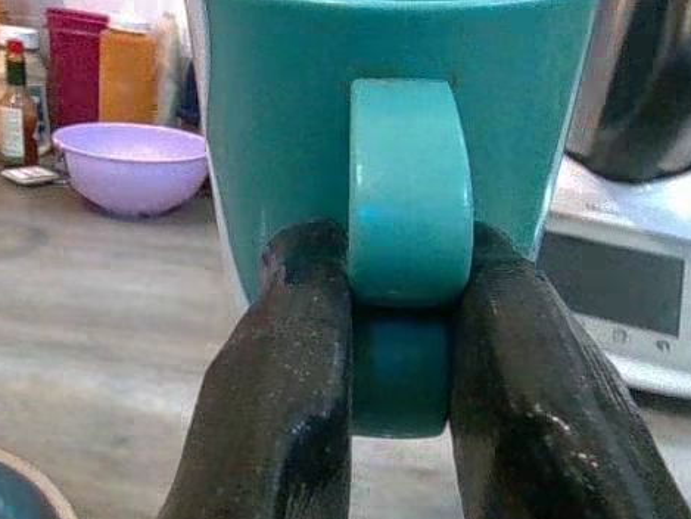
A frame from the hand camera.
Of the spot at pixel <59, 347> and the spot at pixel <249, 127>, the one sitting further away is the spot at pixel <59, 347>.
Along the camera's viewing axis, the spot at pixel <92, 331> is 35.7 cm out.
Seen from the camera, the spot at pixel <647, 217> lies further off than the spot at pixel <448, 187> by about 31.5 cm.
